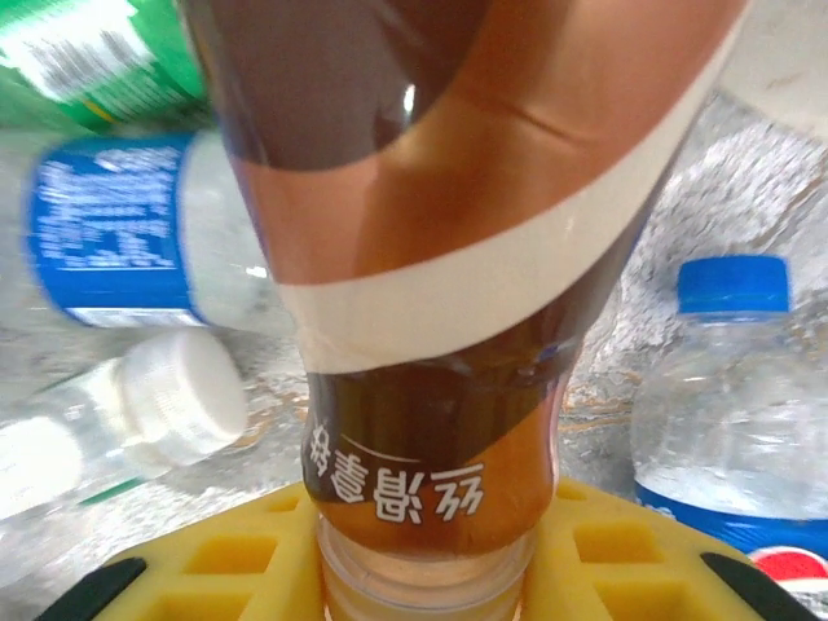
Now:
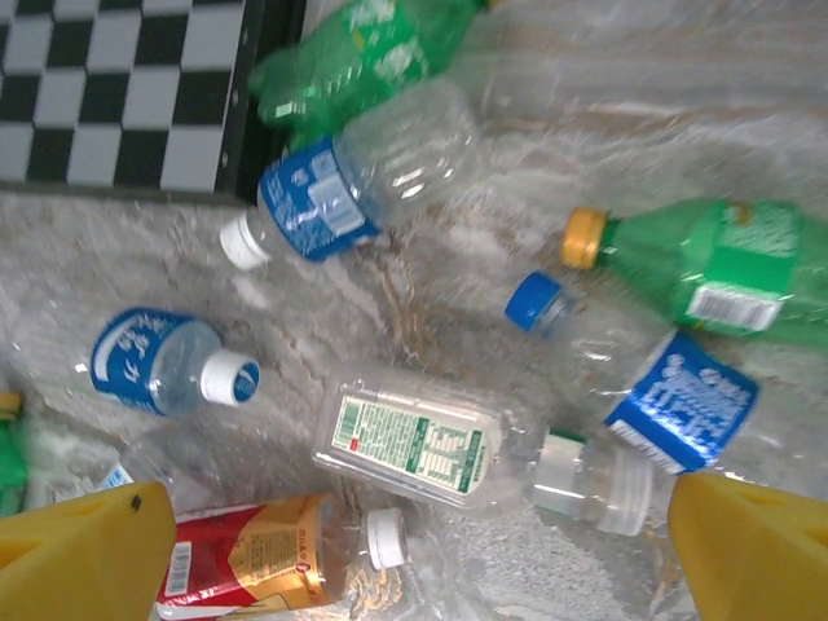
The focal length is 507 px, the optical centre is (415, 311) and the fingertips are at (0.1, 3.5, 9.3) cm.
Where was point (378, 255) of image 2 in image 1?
out of view
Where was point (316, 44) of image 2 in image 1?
out of view
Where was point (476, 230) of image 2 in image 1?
out of view
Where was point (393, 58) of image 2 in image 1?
out of view
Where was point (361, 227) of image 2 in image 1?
out of view
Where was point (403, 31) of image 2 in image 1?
out of view
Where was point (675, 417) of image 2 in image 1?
[108, 246]
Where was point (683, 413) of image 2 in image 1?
[111, 233]
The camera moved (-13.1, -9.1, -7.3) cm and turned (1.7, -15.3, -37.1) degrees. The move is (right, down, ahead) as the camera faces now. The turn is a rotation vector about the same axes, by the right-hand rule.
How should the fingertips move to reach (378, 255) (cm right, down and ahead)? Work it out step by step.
Same point in image 1: out of view, so can't triangulate
Depth ≈ 32.0 cm
Right of the camera = (x − centre x) × depth ÷ focal length = (378 − 415) × 32.0 ÷ 507 = -2.3 cm
Down from the camera = (y − centre y) × depth ÷ focal length = (255 − 311) × 32.0 ÷ 507 = -3.5 cm
Offset = (right, down, depth) − fingertips = (-2.3, -3.5, 32.0) − (0.1, 3.5, 9.3) = (-2.4, -7.0, 22.7) cm
Is that point where the fingertips would close? no
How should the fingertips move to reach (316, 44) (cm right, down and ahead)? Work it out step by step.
Same point in image 1: out of view, so can't triangulate
Depth ≈ 28.0 cm
Right of the camera ≈ -5.5 cm
Down from the camera ≈ -14.9 cm
Offset = (right, down, depth) − fingertips = (-5.5, -14.9, 28.0) − (0.1, 3.5, 9.3) = (-5.6, -18.4, 18.7) cm
Is that point where the fingertips would close? no
